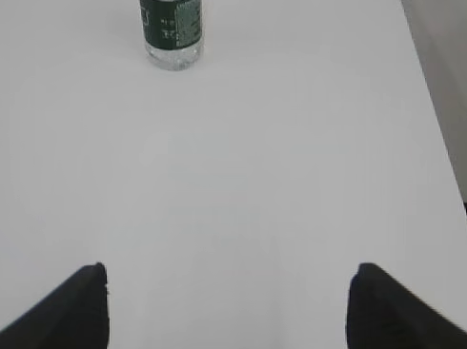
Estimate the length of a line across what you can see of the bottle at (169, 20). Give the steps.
True size ≈ 6.0 cm
Endpoints: (141, 22), (201, 19)
Size in the image = √((201 - 141)² + (22 - 19)²) = 60 px
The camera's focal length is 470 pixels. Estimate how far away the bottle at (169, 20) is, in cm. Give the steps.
Depth = focal length · true size / size in the image = 470 · 6.0 / 60 = 47.0 cm
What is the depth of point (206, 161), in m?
0.435
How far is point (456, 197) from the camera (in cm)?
42.3
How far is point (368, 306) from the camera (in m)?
0.111
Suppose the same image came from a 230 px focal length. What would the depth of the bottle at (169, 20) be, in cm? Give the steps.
Depth = focal length · true size / size in the image = 230 · 6.0 / 60 = 23.0 cm
